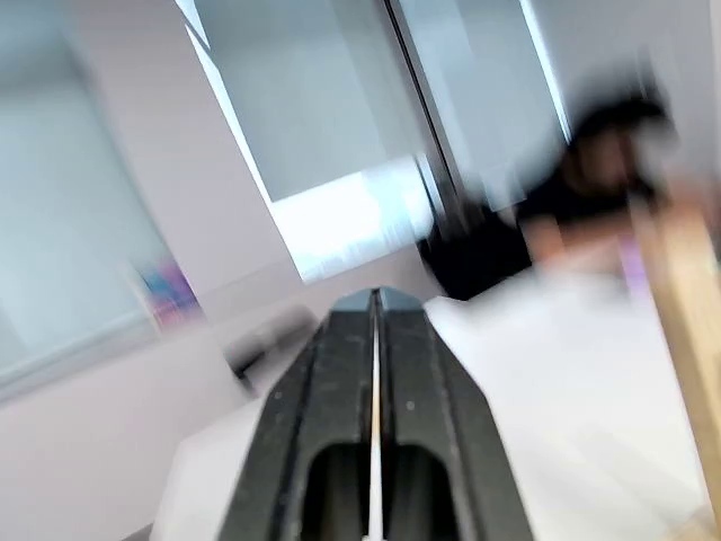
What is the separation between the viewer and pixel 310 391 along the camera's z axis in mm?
63

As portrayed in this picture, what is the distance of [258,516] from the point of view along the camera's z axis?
48 mm

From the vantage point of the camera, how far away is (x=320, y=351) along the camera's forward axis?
6.8cm

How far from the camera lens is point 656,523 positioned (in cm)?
25.7

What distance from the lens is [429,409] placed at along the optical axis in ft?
0.19

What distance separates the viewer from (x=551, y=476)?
1.129 feet

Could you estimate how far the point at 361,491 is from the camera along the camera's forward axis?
0.193ft

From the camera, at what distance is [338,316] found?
0.08 metres

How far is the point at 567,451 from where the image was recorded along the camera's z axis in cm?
36.6
